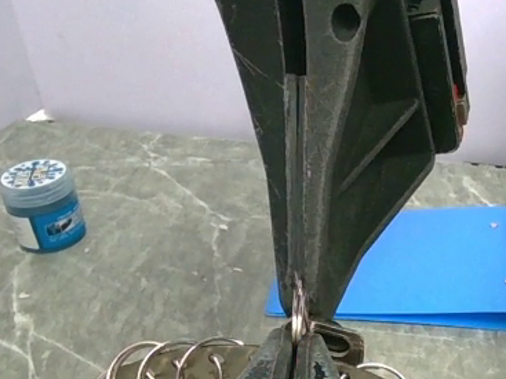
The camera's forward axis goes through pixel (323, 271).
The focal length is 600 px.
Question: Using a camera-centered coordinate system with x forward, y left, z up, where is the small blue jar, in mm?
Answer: 537, 258, 69

